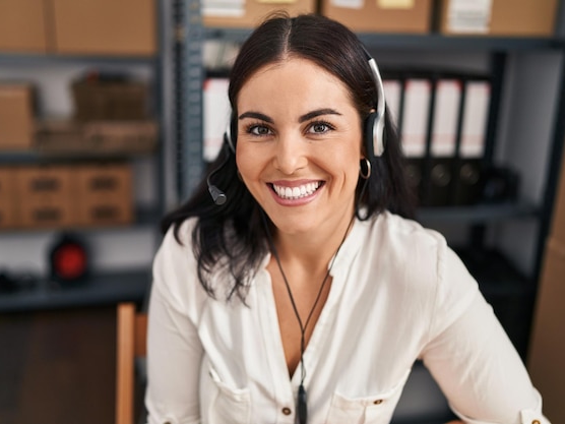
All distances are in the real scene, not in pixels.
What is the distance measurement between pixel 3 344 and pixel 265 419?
1913 mm

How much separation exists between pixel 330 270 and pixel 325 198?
18 cm

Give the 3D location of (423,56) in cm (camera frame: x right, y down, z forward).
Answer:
(55, -60, 239)

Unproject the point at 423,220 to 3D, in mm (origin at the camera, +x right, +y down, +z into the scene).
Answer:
(480, 28, 2101)

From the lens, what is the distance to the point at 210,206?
1219 mm

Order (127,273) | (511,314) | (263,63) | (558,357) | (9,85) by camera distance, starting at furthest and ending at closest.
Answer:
(127,273)
(9,85)
(511,314)
(558,357)
(263,63)

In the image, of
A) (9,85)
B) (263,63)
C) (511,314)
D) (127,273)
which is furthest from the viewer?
(127,273)

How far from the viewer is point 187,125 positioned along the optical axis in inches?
68.3

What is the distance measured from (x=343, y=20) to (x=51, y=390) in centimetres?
172

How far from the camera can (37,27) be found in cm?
251

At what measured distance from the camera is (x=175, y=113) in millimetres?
2912

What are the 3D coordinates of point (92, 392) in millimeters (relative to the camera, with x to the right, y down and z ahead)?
(-722, 689, 2334)

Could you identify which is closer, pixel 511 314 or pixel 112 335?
pixel 511 314

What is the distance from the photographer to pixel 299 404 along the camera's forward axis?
111cm

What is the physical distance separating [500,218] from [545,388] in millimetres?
865

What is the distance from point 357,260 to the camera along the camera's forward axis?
1.16 metres

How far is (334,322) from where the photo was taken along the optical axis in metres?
1.13

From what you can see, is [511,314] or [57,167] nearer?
[511,314]

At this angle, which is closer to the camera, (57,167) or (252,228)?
(252,228)

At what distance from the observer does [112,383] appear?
2.39 meters

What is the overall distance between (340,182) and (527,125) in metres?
1.60

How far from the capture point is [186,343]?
116cm

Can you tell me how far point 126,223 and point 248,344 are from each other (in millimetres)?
1860
